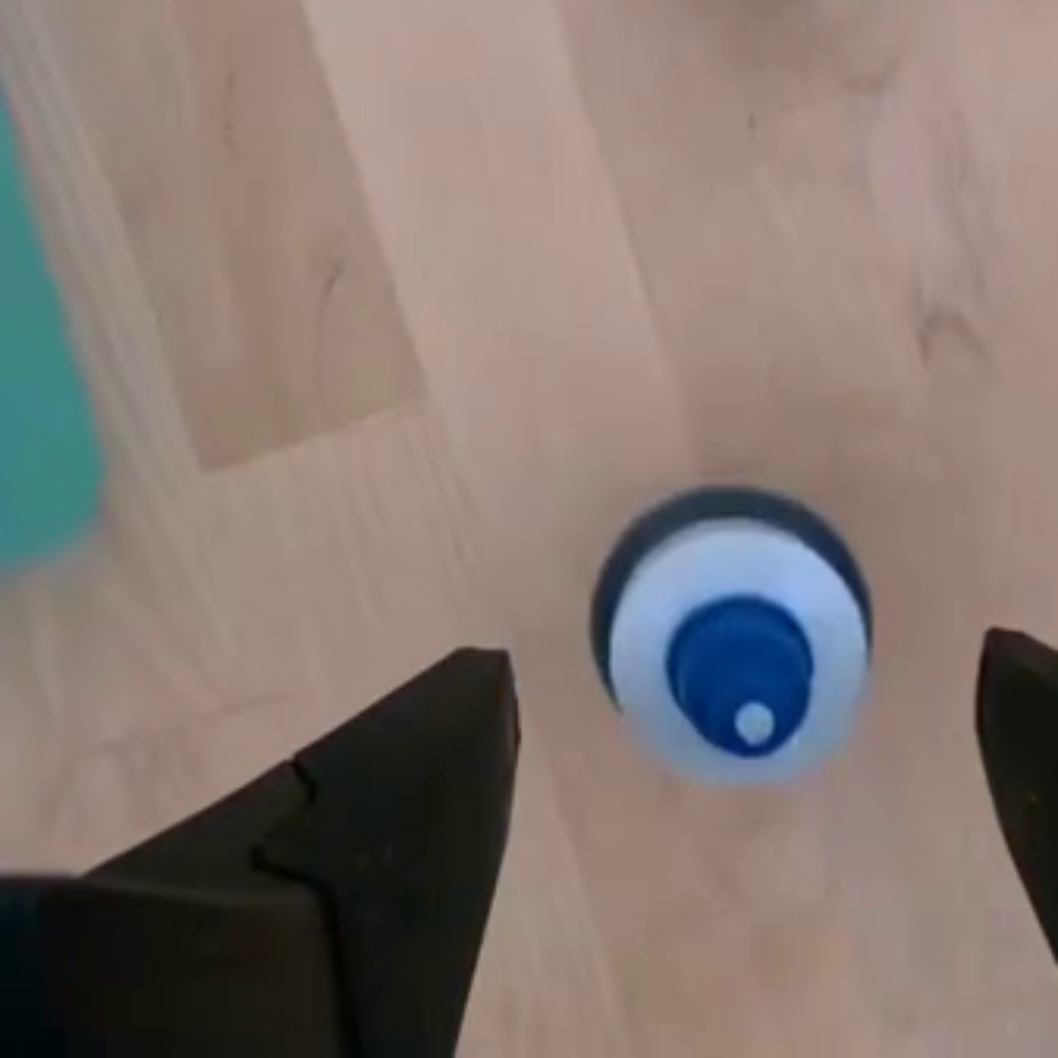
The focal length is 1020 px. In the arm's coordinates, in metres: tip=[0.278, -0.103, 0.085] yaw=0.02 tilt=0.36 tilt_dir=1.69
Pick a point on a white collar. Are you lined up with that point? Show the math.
White collar: pixel (648, 654)
Spot straight below the gripper: (752, 671)
Gap right in the picture ≈ -0.011 m
Gap up in the picture ≈ 0.003 m
Picture right, in the arm's axes = (cos(yaw), sin(yaw)) = (cos(0.02), sin(0.02)) = (1.000, 0.020)
Picture up, in the arm's axes = (-sin(yaw), cos(yaw)) = (-0.020, 1.000)
Move = gap right · picture right + gap up · picture up = -0.011 · (1.000, 0.020) + 0.003 · (-0.020, 1.000) = (-0.011, 0.003) m
Target = tip + move = (0.278, -0.103) + (-0.011, 0.003) = (0.267, -0.100) m
Length of the move = √((-0.011)² + 0.003²) = 0.011 m
Lined up (within 0.02 m)? 0.011 < 0.02, so yes
